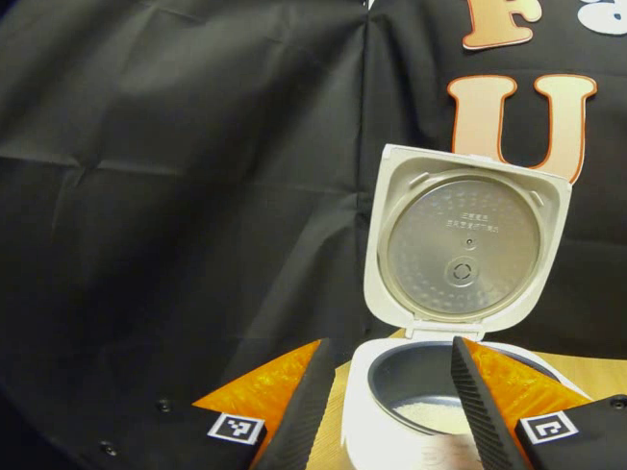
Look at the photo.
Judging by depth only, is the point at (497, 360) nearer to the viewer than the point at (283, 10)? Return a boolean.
true
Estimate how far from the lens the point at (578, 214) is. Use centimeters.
41.4cm
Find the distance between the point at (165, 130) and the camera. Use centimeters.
50.1cm
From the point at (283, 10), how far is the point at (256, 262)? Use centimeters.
76.3cm
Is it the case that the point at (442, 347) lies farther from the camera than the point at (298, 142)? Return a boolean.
false
